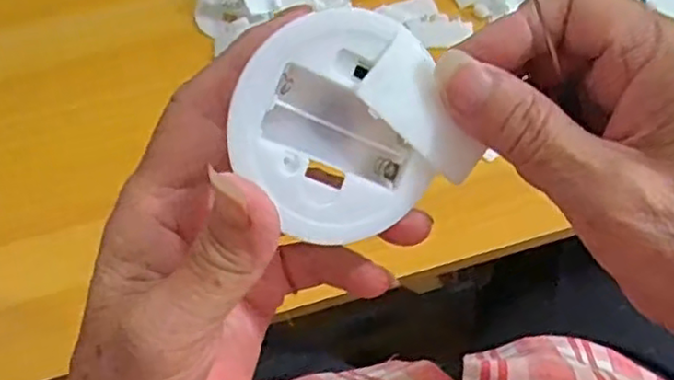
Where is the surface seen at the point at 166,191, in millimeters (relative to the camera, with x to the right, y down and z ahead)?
(-50, 1, 199)

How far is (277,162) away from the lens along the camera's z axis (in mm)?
191

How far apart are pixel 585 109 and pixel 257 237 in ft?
0.355

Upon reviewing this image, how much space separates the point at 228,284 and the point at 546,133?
0.098m

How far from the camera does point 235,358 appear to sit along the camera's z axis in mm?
235

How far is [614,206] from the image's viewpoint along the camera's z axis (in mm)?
177

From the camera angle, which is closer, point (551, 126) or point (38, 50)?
point (551, 126)

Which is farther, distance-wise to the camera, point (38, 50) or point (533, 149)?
point (38, 50)

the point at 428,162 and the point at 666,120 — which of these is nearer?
the point at 666,120

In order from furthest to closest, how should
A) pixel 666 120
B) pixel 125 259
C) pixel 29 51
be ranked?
pixel 29 51 > pixel 125 259 > pixel 666 120

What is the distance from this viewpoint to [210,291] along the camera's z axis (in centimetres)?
18.6

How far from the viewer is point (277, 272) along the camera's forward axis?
242 mm

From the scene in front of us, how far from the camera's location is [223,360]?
233 millimetres

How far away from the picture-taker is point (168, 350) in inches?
7.21

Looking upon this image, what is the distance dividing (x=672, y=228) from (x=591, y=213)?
2.1 centimetres

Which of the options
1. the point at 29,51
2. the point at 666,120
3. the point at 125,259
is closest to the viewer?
the point at 666,120

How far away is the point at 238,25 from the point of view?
53.0cm

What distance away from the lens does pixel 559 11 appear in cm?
19.5

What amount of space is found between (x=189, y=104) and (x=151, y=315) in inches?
2.38

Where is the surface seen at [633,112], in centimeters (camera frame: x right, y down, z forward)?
(8.3, -2.2, 18.7)

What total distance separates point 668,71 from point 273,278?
143 mm

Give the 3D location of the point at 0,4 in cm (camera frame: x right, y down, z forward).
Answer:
(-28.3, -15.6, 57.0)

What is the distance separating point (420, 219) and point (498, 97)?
4.5 centimetres
